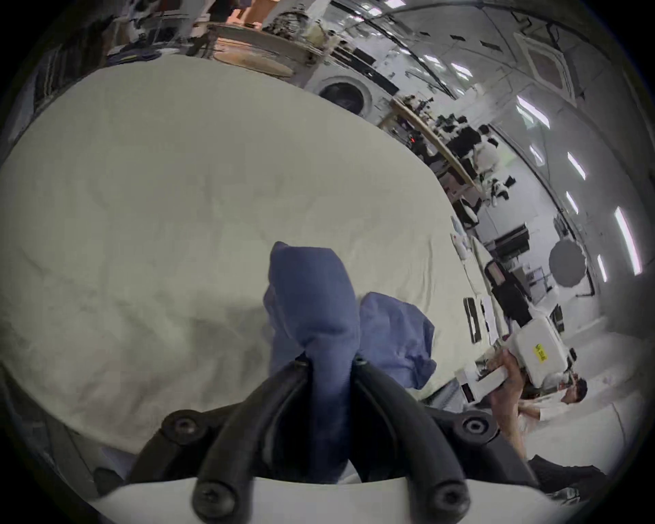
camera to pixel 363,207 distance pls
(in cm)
~42.8 cm.
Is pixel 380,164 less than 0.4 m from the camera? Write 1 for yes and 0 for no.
0
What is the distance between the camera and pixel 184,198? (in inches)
~8.3 in.
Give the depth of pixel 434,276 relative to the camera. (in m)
~0.487 m.
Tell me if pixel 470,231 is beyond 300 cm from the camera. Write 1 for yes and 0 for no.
1
